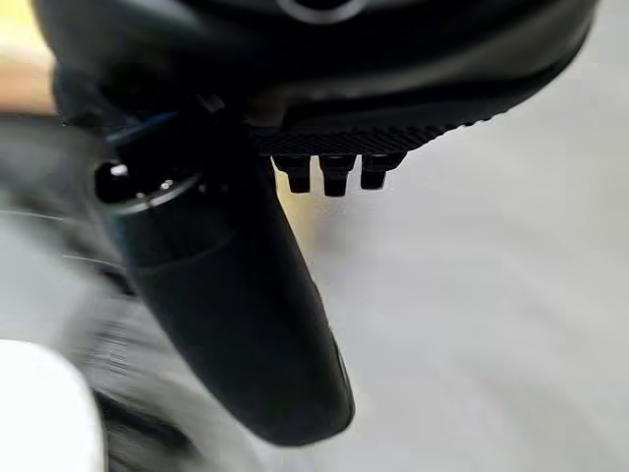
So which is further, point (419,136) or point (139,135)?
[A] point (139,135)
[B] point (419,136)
[B]
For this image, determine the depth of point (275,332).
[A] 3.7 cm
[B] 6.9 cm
[B]
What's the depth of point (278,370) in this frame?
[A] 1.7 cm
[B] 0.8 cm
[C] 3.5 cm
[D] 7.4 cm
[D]
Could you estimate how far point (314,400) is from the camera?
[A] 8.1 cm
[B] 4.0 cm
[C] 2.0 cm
[A]
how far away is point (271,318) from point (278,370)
1.6 cm.
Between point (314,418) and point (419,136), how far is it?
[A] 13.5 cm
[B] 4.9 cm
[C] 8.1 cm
[C]
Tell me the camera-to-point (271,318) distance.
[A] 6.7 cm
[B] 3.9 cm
[A]
